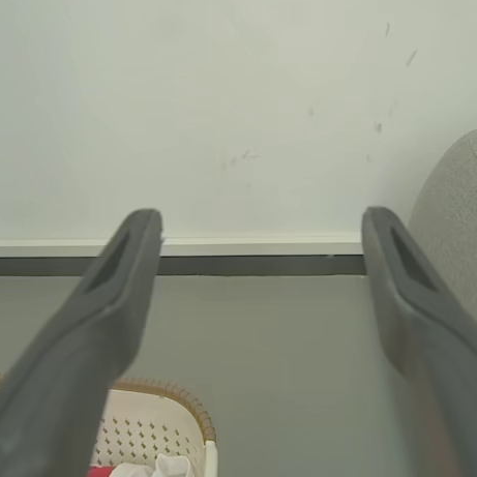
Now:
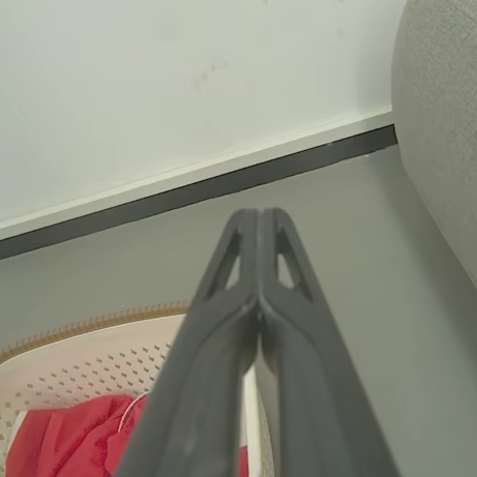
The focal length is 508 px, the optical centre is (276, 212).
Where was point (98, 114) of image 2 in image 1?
[125, 167]
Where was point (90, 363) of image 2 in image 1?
hidden
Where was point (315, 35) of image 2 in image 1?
[348, 155]
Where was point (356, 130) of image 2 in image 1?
[358, 250]
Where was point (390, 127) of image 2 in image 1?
[393, 256]
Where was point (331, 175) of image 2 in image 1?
[326, 285]
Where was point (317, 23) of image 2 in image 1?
[353, 145]
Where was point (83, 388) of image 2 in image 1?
hidden
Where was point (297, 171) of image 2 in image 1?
[294, 271]
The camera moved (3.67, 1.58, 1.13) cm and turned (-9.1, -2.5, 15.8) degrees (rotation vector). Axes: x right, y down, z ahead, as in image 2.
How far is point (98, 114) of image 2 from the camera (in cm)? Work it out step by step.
In image 1: (125, 167)
Lens distortion: small
Corrected for the turn = (125, 167) rotated by (9.1, 2.5, -15.8) degrees = (128, 127)
Disparity in x = 128 - 98 = 30 px
Pixels from centre = 128 - 276 = -148 px
Depth = (focal length · move right - pixels from centre · move ahead) / disparity = (508 · 3.67 - (-148) · 1.13) / 30 = (1864.36 - (-167.24)) / 30 = 2031.6 / 30 = 67.7 cm
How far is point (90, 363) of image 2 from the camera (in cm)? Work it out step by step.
In image 1: hidden, so can't triangulate
Depth ≈ 51.6 cm
